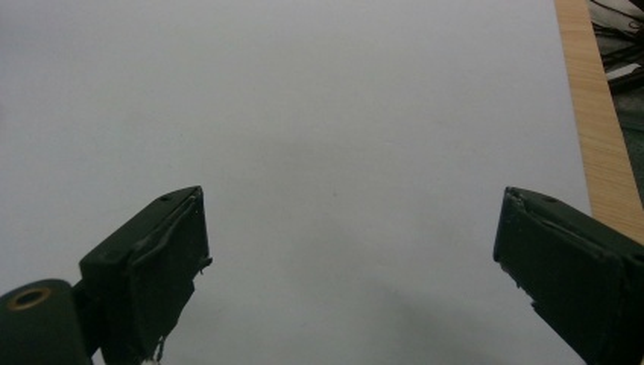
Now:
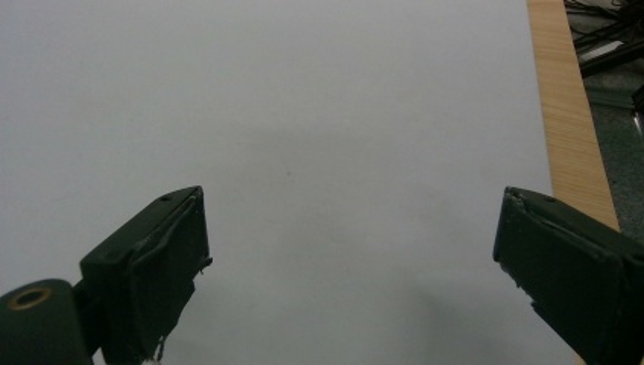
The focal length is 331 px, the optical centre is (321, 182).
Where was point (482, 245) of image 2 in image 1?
hidden
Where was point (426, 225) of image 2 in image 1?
[468, 251]
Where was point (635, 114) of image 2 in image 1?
out of view
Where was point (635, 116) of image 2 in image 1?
out of view
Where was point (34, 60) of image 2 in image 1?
[88, 72]
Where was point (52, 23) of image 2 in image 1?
[104, 37]
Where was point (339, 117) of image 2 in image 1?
[381, 140]
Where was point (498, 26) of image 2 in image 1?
[533, 55]
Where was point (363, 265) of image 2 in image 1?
[410, 287]
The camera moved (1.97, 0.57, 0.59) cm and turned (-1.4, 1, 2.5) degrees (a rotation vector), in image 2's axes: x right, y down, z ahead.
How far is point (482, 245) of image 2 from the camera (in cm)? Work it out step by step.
In image 1: hidden, so can't triangulate
Depth by eye ≈ 14.2 cm
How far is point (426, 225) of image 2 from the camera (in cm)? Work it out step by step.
In image 1: (468, 251)
Lens distortion: small
Without the rotation = (468, 251) rotated by (1.4, -1, -2.5) degrees = (463, 236)
Disparity in x = 463 - 426 = 37 px
Pixels from centre = 463 - 321 = 142 px
Depth = (focal length × move right - pixels from centre × move ahead) / disparity = (331 × 1.97 - 142 × 0.59) / 37 = (652.07 - 83.78) / 37 = 568.29 / 37 = 15.4 cm
